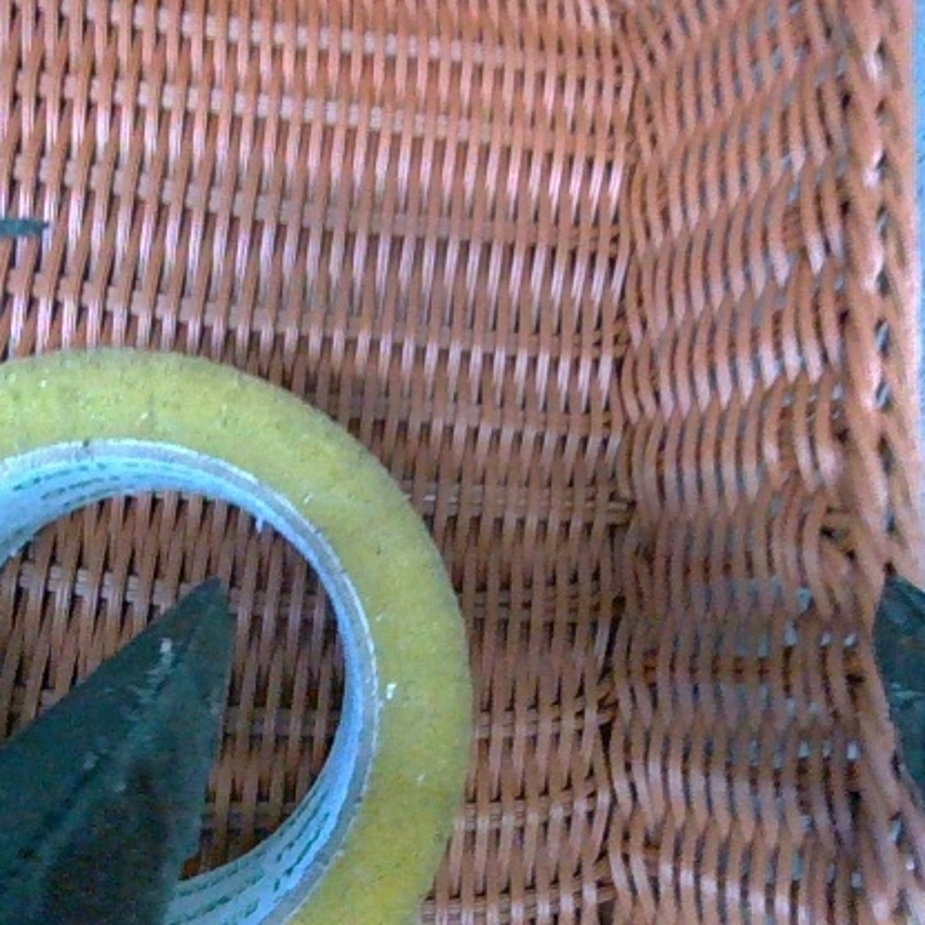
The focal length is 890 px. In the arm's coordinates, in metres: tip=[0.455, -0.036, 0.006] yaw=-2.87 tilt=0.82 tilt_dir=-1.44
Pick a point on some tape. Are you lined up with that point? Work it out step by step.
Tape: at (394, 592)
Going straight down, the gripper lands at: (471, 616)
Gap right in the image ~ -0.013 m
Gap up in the image ~ 0.003 m
Image right, in the arm's axes = (cos(yaw), sin(yaw)) = (cos(-2.87), sin(-2.87)) = (-0.963, -0.268)
Image up, in the arm's axes = (-sin(yaw), cos(yaw)) = (0.268, -0.963)
Move = gap right * image right + gap up * image up = -0.013 * (-0.963, -0.268) + 0.003 * (0.268, -0.963) = (0.013, 0.001) m
Goal = tip + move = (0.455, -0.036) + (0.013, 0.001) = (0.468, -0.035) m
Distance to move = sqrt(0.013**2 + 0.001**2) = 0.013 m
Lined up (within 0.02 m)? 0.013 < 0.02, so yes
